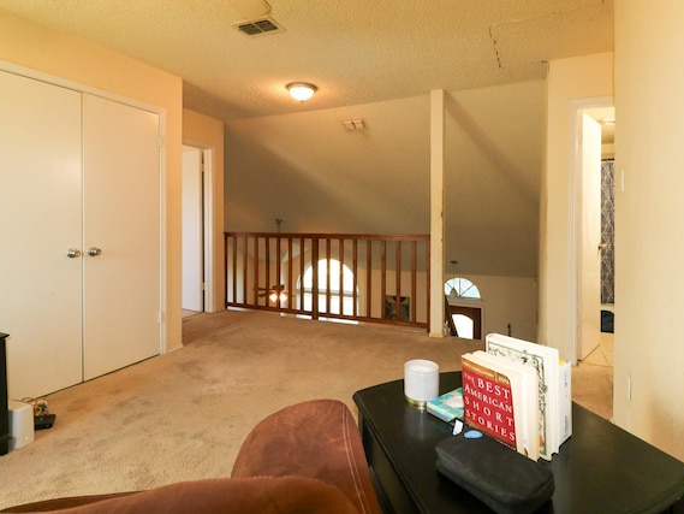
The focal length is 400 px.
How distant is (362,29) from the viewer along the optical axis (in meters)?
2.53

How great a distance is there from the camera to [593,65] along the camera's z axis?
9.44 feet

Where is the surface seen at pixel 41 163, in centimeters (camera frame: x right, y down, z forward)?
(-176, -55, 243)

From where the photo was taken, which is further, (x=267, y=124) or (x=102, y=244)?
(x=267, y=124)

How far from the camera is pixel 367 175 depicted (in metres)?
5.23

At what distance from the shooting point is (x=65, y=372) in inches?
103

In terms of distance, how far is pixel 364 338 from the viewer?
3.71 meters

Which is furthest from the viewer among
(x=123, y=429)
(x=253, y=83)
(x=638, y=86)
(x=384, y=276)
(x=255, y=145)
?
(x=255, y=145)

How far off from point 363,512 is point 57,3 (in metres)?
2.87

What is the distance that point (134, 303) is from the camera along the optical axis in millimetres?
3037

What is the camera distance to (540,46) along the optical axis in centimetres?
274

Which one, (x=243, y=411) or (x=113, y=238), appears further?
(x=113, y=238)

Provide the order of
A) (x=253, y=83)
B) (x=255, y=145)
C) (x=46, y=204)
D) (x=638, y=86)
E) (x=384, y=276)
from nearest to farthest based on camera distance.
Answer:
(x=638, y=86) → (x=46, y=204) → (x=253, y=83) → (x=384, y=276) → (x=255, y=145)

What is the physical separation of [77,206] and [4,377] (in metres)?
1.17

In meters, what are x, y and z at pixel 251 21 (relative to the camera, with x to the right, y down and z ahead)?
(-0.53, -1.41, 2.42)

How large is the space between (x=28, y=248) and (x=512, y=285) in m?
6.37

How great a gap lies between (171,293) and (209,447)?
1.75 meters

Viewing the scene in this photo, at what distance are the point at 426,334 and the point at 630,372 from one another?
2.22m

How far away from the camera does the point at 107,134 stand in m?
2.78

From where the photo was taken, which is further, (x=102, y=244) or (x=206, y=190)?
(x=206, y=190)

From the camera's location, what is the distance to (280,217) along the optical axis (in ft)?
22.2

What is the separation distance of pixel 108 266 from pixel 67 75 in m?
1.23

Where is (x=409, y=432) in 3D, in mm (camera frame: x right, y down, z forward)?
(169, 439, 998)
